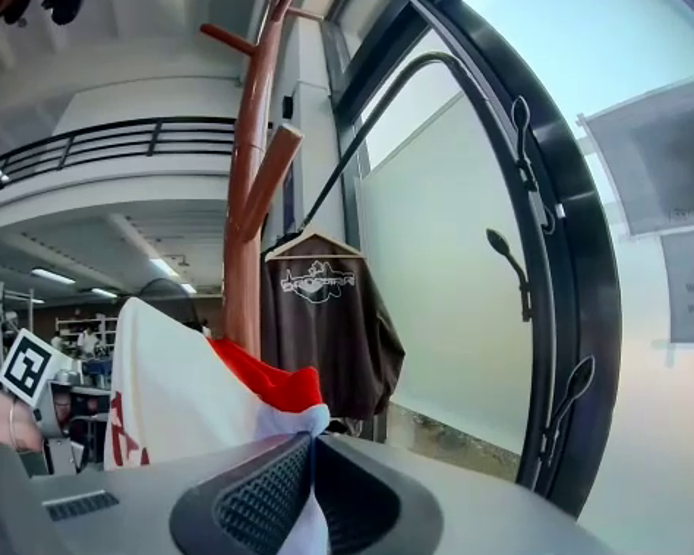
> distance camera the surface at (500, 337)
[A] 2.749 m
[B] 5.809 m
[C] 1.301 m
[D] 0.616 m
D
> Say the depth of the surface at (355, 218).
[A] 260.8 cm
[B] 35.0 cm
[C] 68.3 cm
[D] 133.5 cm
D
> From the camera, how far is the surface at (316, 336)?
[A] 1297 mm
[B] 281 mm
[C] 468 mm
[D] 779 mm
D
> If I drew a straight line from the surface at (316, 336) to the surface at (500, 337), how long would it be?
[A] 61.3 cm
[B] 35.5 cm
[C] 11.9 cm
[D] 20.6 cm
A
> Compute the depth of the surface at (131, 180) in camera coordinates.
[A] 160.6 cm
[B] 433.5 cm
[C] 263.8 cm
A
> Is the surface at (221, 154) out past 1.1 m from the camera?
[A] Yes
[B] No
A
